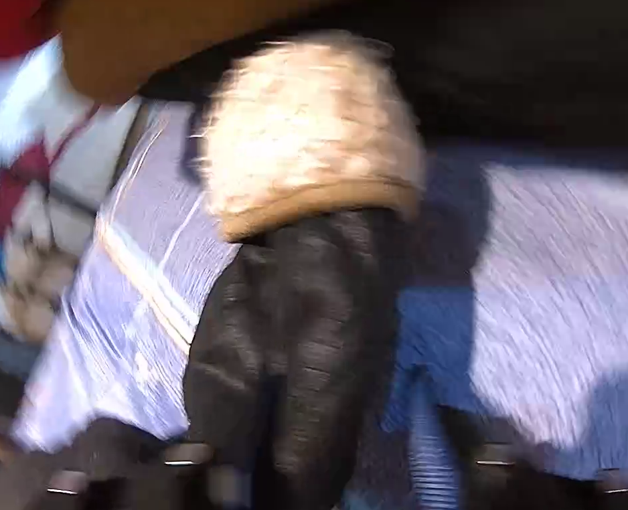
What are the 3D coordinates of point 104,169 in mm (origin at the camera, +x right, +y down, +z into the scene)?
(-694, -284, 1216)

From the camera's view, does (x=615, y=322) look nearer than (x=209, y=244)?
Yes

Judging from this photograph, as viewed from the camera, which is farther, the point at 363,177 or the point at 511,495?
the point at 363,177

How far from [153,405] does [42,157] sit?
1.604m

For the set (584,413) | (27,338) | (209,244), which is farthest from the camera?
(27,338)

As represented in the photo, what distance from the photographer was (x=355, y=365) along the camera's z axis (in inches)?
3.71

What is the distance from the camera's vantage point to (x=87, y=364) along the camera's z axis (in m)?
0.299

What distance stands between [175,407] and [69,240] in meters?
1.271

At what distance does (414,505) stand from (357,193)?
104 mm

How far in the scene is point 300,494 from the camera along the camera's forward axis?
0.275ft

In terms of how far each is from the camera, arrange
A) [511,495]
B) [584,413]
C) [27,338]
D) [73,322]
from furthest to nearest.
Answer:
[27,338]
[73,322]
[584,413]
[511,495]

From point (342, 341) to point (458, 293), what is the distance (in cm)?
6.2

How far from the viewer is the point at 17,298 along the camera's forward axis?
45.18 inches

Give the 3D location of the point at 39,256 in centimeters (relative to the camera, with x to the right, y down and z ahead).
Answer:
(-94.6, -0.2, 118.6)

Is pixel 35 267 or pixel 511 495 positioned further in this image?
pixel 35 267

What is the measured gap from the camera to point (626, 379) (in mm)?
91

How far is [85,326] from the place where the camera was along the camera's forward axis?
32.7cm

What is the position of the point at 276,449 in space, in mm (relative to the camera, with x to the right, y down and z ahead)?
(-9, 45, 88)

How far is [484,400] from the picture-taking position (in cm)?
11.6

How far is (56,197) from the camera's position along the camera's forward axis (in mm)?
1235

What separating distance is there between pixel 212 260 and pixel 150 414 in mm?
102

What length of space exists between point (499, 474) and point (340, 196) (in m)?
0.077

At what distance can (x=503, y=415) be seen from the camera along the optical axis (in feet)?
0.364
